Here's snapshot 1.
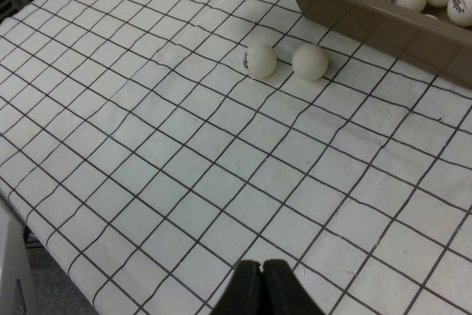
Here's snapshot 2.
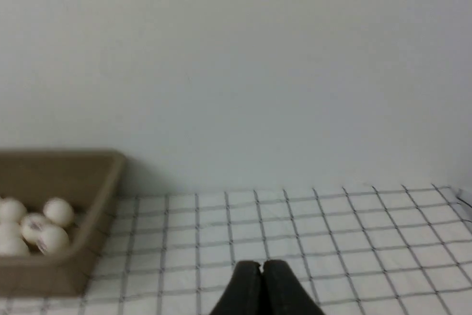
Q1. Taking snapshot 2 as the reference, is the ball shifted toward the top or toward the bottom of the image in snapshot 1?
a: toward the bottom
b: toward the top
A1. b

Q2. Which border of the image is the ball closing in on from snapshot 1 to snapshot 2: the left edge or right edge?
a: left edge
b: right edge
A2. a

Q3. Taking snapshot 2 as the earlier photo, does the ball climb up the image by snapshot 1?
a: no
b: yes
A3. b

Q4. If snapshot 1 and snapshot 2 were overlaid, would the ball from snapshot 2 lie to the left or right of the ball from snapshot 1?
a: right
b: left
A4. b

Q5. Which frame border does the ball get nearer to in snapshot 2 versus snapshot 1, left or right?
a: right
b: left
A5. b

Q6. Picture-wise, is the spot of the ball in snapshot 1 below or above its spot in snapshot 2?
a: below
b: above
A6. b

